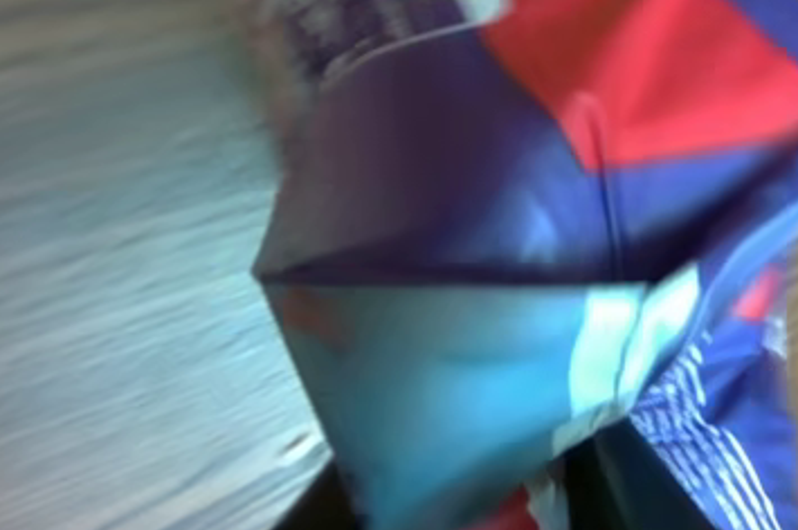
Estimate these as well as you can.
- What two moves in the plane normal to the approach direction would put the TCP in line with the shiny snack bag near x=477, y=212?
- 0.1 cm to the left / 3.1 cm up
